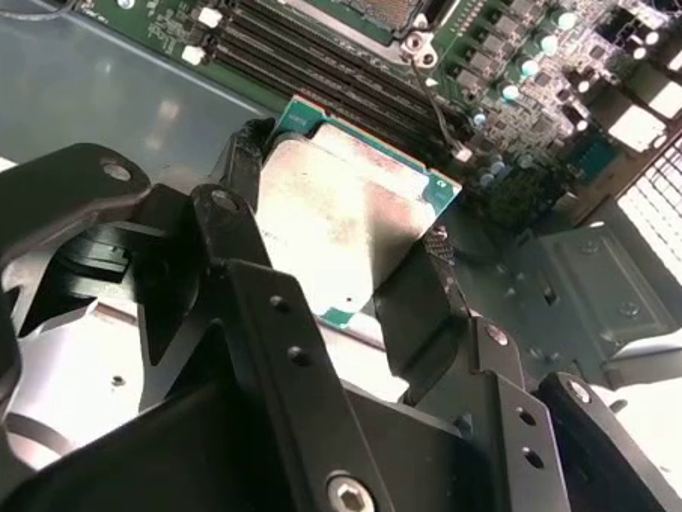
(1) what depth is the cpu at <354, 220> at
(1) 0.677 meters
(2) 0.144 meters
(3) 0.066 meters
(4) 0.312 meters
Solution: 2
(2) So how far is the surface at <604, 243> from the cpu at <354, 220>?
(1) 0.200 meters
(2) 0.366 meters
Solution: 1
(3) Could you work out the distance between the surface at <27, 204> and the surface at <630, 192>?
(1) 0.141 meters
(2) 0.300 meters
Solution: 2
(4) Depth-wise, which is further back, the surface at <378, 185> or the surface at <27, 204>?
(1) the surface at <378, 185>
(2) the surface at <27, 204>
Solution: 1
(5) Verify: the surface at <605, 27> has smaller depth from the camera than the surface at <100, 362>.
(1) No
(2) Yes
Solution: 2
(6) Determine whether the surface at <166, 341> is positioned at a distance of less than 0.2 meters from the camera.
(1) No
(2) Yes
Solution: 2
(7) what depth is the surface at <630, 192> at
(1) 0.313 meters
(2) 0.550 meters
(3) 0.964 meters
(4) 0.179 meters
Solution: 1
